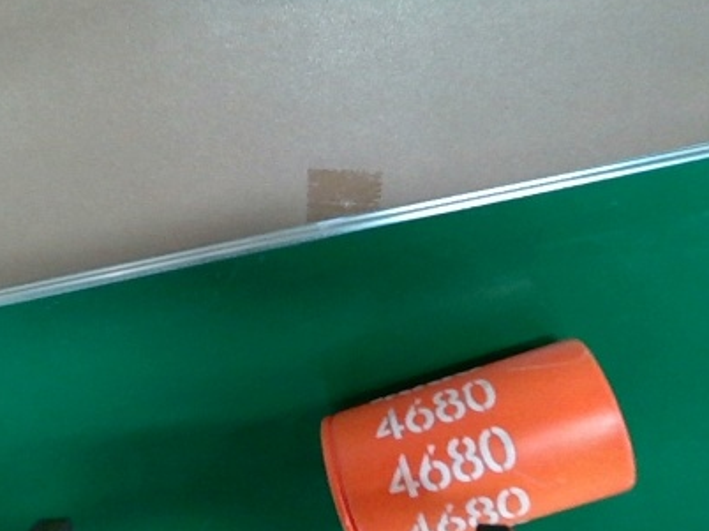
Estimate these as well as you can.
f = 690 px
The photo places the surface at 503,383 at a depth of 0.20 m.
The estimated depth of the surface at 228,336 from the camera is 0.21 m.
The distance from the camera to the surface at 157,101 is 0.26 m.
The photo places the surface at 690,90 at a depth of 0.27 m.
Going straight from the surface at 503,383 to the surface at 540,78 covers 0.13 m.
